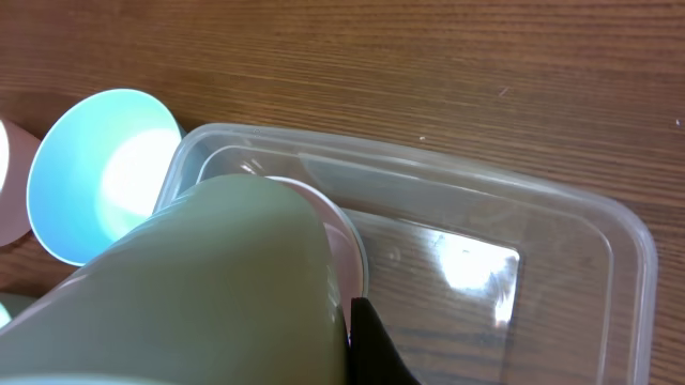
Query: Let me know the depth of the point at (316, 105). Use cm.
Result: It's roughly 25.9 centimetres from the lens.
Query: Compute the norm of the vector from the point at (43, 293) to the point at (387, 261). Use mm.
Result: Approximately 271 millimetres.
